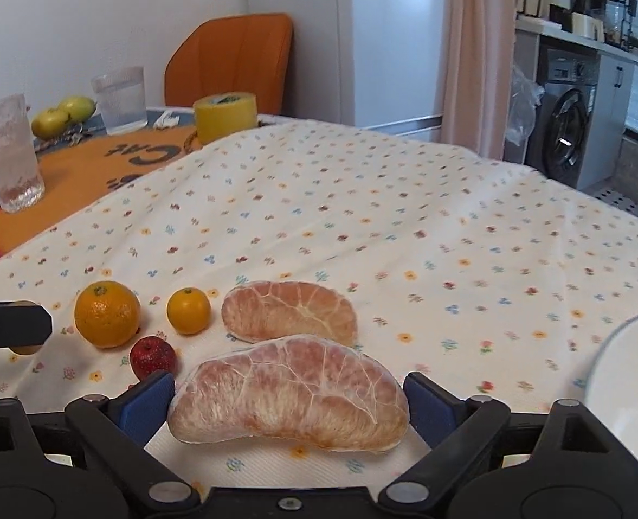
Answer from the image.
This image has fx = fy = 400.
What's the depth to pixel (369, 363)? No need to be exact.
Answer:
~13 centimeters
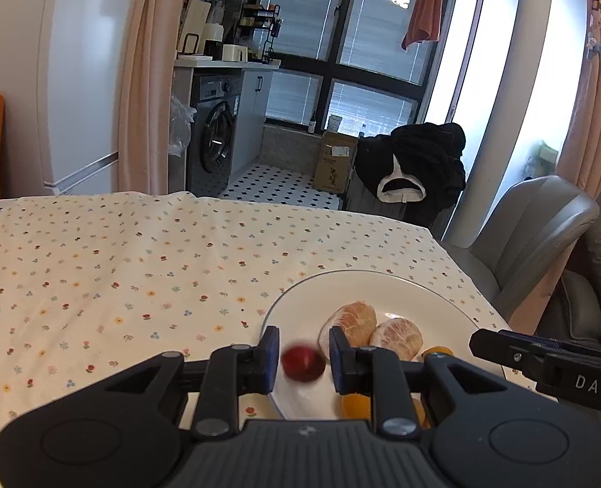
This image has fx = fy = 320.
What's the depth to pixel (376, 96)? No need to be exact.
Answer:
~242 centimeters
